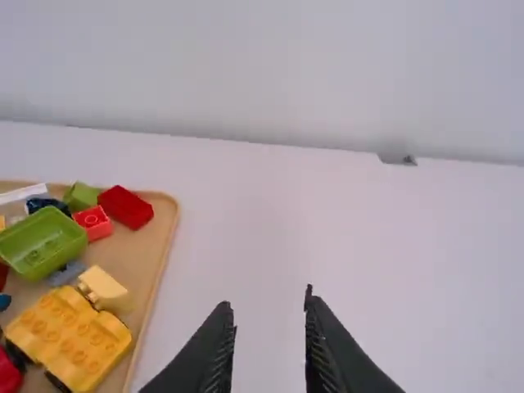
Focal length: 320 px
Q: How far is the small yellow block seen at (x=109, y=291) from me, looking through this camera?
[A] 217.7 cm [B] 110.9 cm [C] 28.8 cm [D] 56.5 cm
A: C
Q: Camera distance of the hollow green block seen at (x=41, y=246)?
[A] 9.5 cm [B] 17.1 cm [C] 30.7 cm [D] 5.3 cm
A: C
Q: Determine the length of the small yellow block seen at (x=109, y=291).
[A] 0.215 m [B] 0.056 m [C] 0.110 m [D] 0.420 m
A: B
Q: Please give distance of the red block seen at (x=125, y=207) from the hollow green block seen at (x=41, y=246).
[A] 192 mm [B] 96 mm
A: B
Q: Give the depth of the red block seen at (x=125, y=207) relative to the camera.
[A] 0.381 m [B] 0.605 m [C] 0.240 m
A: A
